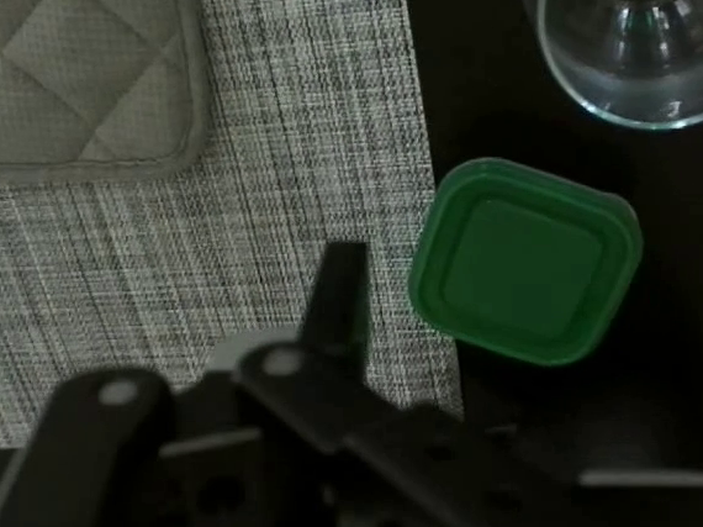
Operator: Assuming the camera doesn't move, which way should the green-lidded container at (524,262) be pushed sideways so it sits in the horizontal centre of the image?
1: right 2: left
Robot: 2
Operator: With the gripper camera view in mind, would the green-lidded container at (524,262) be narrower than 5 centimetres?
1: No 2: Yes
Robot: 1
